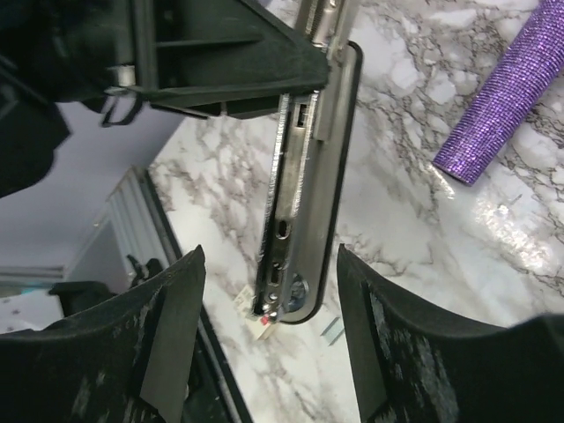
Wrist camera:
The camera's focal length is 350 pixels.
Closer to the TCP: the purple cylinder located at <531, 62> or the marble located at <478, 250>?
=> marble
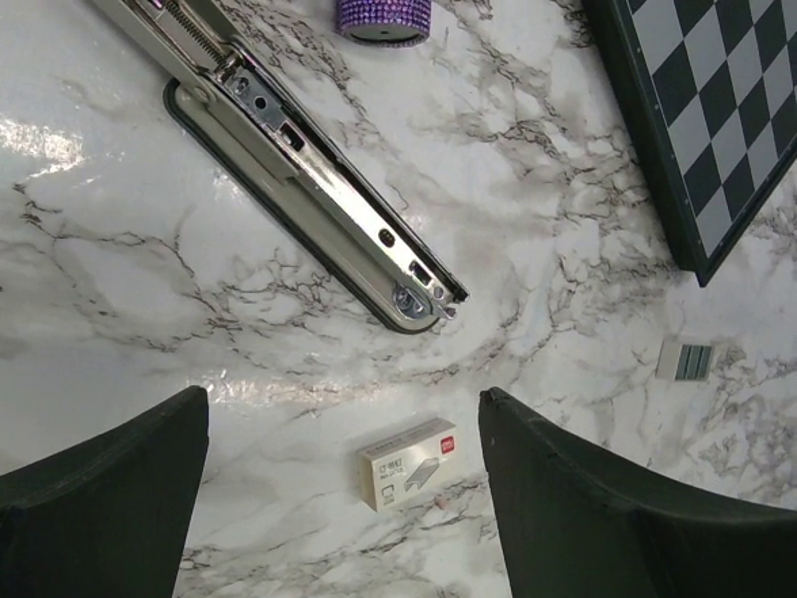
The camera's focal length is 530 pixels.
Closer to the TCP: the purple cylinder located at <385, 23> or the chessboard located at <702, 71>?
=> purple cylinder
